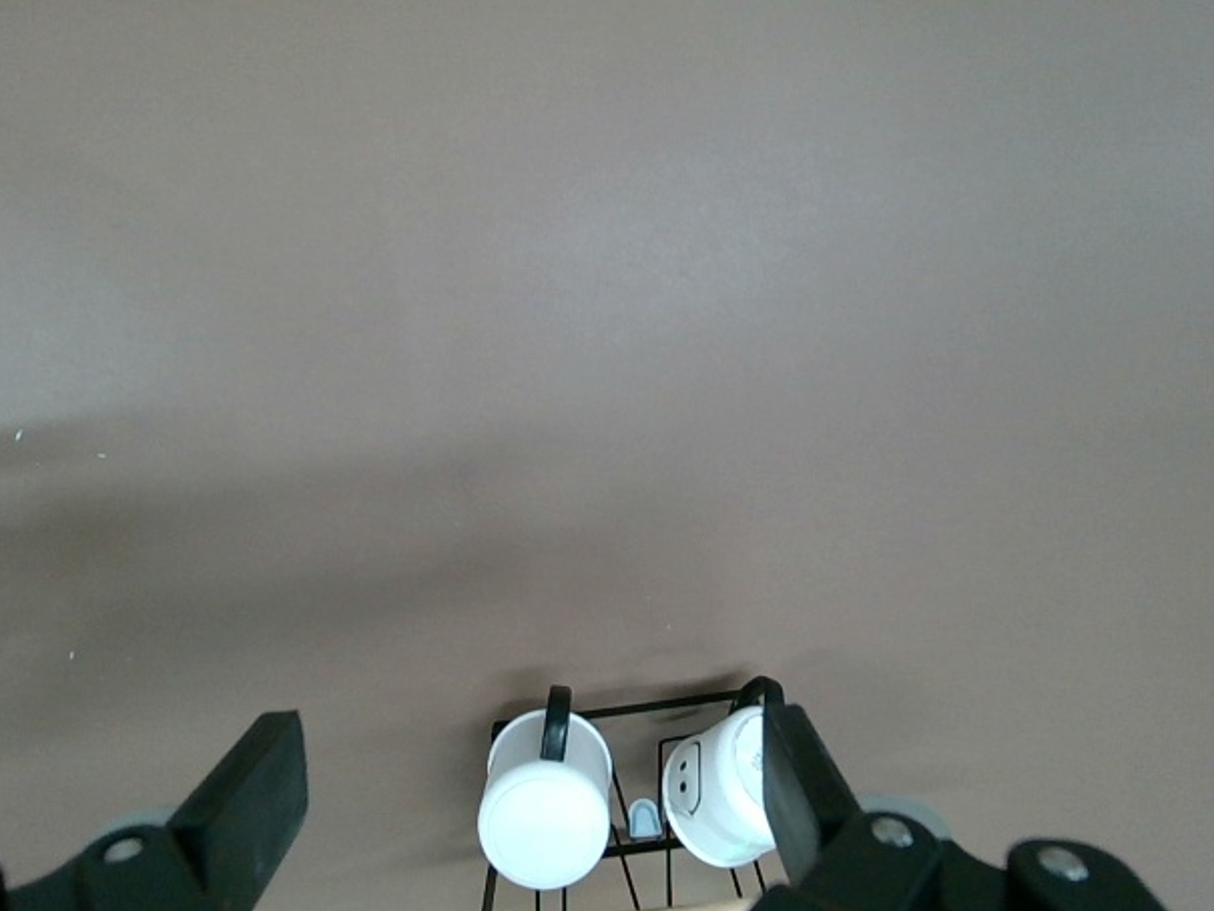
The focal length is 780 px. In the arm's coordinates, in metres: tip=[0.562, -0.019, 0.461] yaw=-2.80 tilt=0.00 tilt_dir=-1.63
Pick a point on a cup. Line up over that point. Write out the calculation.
Cup: at (544, 807)
Going straight down, the gripper lands at: (567, 448)
Error right in the image ≈ -0.017 m
Error up in the image ≈ -0.218 m
Image right, in the arm's axes = (cos(yaw), sin(yaw)) = (cos(-2.80), sin(-2.80)) = (-0.942, -0.335)
Image up, in the arm's axes = (-sin(yaw), cos(yaw)) = (0.335, -0.942)
Move = error right · image right + error up · image up = -0.017 · (-0.942, -0.335) + (-0.218) · (0.335, -0.942) = (-0.057, 0.211) m
New position = tip + move = (0.562, -0.019) + (-0.057, 0.211) = (0.505, 0.192) m
Distance to move = √((-0.057)² + 0.211²) = 0.219 m
Lined up already (within 0.02 m)? 0.219 ≥ 0.02, so no
